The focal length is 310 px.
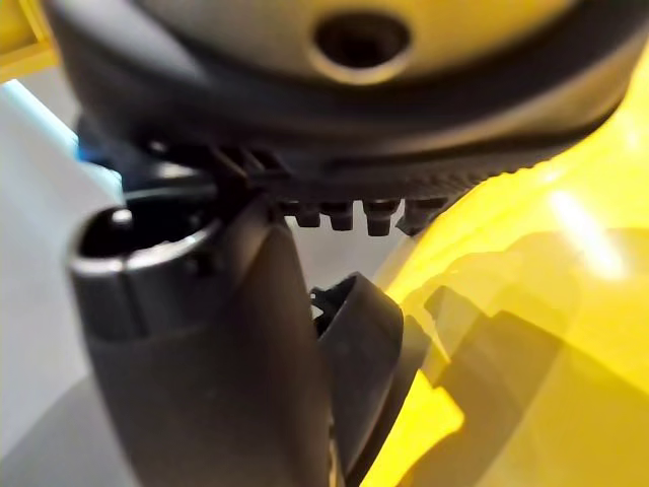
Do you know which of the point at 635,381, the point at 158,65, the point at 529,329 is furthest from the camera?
the point at 529,329

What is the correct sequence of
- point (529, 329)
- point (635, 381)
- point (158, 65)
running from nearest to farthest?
point (158, 65) < point (635, 381) < point (529, 329)

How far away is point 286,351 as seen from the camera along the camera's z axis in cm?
6.6

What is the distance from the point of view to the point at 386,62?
45mm

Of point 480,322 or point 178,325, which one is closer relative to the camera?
point 178,325

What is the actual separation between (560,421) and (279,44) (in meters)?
0.134

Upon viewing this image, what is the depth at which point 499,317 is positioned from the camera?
0.146 metres

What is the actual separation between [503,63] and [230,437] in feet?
0.263

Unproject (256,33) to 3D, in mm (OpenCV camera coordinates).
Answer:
(-10, -30, 42)

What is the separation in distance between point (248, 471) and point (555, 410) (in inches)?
4.06

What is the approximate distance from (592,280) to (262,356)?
13.6 centimetres

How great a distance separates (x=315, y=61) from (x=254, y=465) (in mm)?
75

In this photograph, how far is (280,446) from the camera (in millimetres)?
64

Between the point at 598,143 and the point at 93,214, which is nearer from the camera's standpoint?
the point at 93,214

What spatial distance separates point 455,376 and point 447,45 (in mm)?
138

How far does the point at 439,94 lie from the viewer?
0.157 feet

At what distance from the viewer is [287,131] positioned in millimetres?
51

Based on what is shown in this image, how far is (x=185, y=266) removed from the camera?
50 mm

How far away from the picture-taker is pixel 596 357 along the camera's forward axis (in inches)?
4.13

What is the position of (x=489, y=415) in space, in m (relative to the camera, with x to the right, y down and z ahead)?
(0.062, 0.065, 0.120)

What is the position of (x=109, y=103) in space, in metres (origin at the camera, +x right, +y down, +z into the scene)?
(-0.037, -0.024, 0.050)

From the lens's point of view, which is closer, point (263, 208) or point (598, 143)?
point (263, 208)

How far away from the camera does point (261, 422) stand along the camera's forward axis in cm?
6.1
